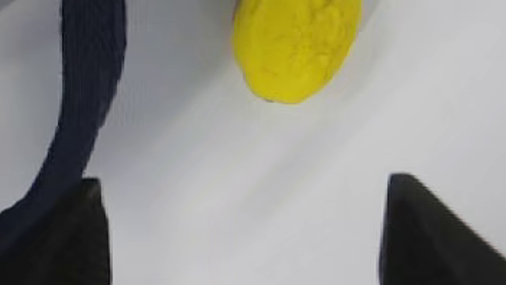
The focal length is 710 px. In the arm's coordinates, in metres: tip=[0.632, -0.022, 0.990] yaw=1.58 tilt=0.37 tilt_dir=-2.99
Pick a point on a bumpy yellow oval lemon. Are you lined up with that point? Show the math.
Bumpy yellow oval lemon: pixel (298, 35)
Spot straight below the gripper: (255, 107)
Gap right in the image: about 0.018 m
Gap up in the image: about 0.032 m
Image right, in the arm's axes = (cos(yaw), sin(yaw)) = (cos(1.58), sin(1.58)) = (-0.009, 1.000)
Image up, in the arm's axes = (-sin(yaw), cos(yaw)) = (-1.000, -0.009)
Move = gap right * image right + gap up * image up = 0.018 * (-0.009, 1.000) + 0.032 * (-1.000, -0.009) = (-0.032, 0.018) m
Target = tip + move = (0.632, -0.022) + (-0.032, 0.018) = (0.600, -0.004) m
Distance to move = sqrt((-0.032)^2 + 0.018^2) = 0.037 m
Lined up (within 0.02 m)? 0.037 >= 0.02, so no
